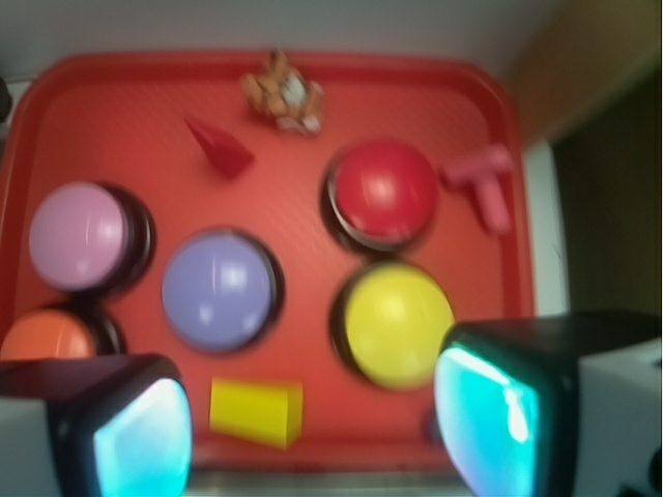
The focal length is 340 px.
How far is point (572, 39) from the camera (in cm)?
19.8
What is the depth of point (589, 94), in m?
0.192
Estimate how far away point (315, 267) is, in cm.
25.1
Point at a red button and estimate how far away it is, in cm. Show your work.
Pixel: (385, 188)
Edges: (337, 170), (434, 209)
Apparent size = sqrt((434 - 337)^2 + (209 - 170)^2) = 105 px
Actual size: about 7.3 cm
Distance from the camera = focal length * actual size / apparent size = 340 * 7.3 / 105 = 23.6 cm
